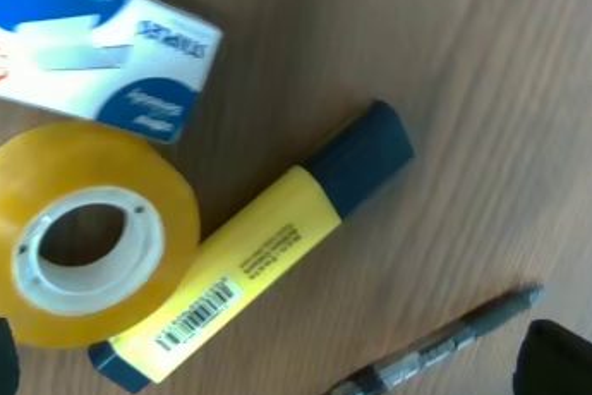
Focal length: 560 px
In which direction, right or left, would the yellowish tape roll travel across the frame if it were taken away from the middle?
(A) right
(B) left
Answer:
(B)
Which way should the yellowish tape roll slide to get closer to the centre of the photo, left or right?
(A) left
(B) right
Answer:
(B)
